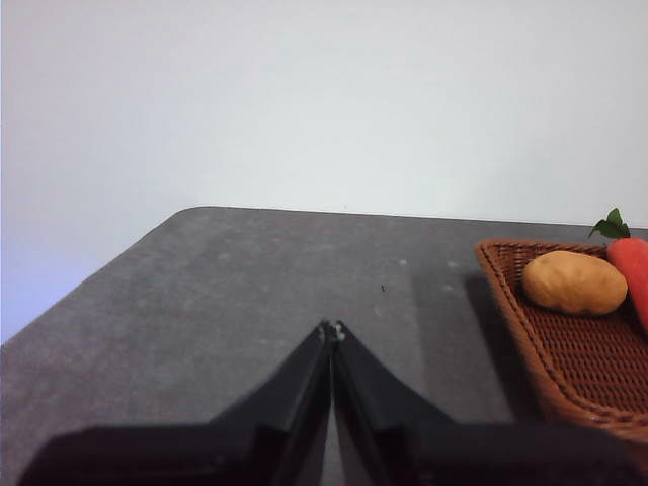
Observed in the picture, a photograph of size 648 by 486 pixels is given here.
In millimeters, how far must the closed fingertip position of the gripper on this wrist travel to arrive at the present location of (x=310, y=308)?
350

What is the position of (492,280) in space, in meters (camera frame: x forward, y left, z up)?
(0.422, -0.147, -0.034)

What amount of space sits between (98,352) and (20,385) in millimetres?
60

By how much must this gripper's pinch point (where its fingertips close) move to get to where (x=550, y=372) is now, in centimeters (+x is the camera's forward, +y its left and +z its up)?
(16.7, -14.2, -5.6)

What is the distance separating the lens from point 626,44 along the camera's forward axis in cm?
68.2

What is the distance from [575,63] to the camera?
2.278 feet

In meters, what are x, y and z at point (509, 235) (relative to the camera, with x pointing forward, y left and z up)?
(0.721, -0.279, 0.013)

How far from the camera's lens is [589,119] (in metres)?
0.727

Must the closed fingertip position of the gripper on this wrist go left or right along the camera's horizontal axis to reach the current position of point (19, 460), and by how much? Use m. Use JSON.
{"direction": "left", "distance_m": 0.198}

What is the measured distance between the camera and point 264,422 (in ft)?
0.258

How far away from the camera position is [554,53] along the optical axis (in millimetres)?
690

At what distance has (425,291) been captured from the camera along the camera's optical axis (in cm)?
52.8

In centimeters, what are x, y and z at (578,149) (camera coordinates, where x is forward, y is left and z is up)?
(74.5, -39.9, 15.2)

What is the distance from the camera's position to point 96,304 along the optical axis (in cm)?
47.2

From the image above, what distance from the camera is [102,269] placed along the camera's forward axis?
21.51 inches

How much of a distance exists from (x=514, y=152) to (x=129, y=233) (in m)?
0.664

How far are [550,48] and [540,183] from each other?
0.686 ft

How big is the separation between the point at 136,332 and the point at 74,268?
1.609 ft

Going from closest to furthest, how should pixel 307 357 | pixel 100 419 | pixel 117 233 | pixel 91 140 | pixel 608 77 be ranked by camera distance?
pixel 307 357
pixel 100 419
pixel 608 77
pixel 91 140
pixel 117 233

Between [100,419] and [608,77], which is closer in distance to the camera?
[100,419]

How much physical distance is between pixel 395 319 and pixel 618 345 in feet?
0.662

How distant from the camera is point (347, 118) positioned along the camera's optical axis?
733 mm

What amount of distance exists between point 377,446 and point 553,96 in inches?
30.26

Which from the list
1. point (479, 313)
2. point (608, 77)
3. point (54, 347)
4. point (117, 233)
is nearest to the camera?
point (54, 347)

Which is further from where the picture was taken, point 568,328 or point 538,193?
point 538,193

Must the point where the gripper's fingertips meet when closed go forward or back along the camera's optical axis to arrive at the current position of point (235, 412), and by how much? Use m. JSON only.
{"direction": "back", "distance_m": 0.049}

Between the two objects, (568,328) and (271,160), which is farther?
(271,160)
